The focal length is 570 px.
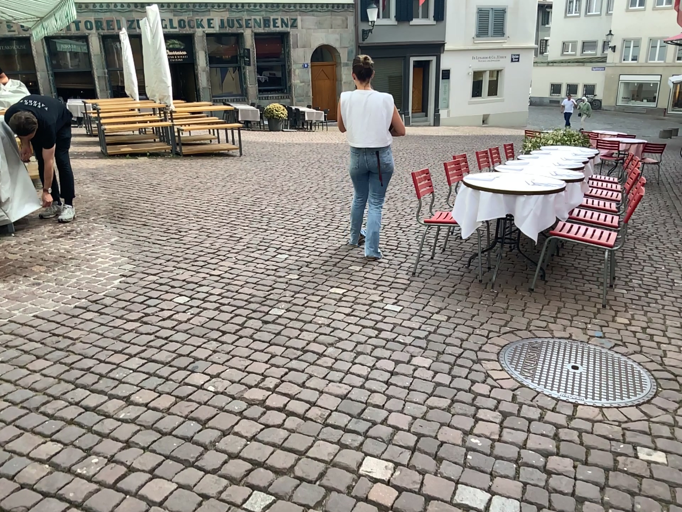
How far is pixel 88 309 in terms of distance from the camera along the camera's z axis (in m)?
3.34

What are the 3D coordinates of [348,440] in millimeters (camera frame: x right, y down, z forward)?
(53, 711, 2199)

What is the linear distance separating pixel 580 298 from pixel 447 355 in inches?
57.9

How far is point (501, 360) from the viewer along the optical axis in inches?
115

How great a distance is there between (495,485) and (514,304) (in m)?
1.93

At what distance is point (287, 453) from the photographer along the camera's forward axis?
210cm

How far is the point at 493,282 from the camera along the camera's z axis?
417 cm

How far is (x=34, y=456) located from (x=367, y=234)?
313cm

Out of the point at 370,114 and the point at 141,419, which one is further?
the point at 370,114

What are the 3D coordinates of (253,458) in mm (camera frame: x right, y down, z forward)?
(-298, 733, 2059)

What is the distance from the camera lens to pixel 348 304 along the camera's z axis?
3.60 m

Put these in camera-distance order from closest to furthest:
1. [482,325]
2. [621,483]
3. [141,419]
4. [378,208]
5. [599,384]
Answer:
[621,483] < [141,419] < [599,384] < [482,325] < [378,208]

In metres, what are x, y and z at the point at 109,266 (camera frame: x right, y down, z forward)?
(-1.65, 0.08, 4.14)

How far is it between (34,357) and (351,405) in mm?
1567

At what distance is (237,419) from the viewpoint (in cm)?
230

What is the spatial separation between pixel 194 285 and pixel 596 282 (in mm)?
2948

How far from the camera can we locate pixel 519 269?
451 cm

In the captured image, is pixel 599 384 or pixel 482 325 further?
pixel 482 325

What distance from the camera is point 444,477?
201 cm

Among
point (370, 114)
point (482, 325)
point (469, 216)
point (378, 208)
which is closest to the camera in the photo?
point (482, 325)

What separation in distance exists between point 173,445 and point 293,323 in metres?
1.25

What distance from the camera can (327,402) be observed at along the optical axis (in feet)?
8.05

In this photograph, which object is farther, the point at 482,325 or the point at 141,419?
the point at 482,325
